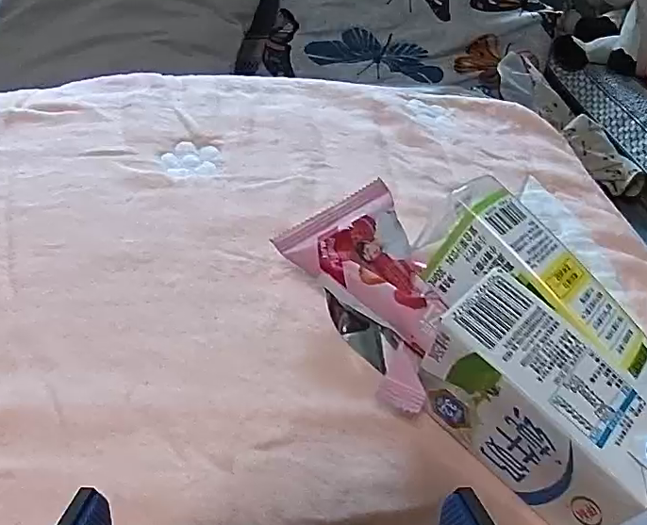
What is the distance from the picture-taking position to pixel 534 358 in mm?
204

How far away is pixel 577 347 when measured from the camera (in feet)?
0.684

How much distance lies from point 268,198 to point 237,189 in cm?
2.1

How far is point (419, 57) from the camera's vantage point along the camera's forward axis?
1086mm

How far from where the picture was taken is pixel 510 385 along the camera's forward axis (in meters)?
0.199

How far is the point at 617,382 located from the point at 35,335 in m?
0.260

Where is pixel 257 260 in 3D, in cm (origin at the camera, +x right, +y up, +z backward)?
(-3.6, 0.1, -31.6)

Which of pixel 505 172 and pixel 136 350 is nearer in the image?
pixel 136 350

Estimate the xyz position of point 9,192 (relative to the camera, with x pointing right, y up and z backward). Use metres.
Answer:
(-0.200, 0.051, -0.335)

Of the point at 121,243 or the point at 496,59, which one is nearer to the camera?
the point at 121,243

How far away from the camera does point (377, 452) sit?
238mm

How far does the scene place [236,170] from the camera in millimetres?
381

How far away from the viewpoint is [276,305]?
0.965 feet

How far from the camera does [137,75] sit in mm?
468

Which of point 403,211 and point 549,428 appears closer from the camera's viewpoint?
point 549,428

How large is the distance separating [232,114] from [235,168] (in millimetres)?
77

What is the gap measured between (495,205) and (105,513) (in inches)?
8.37
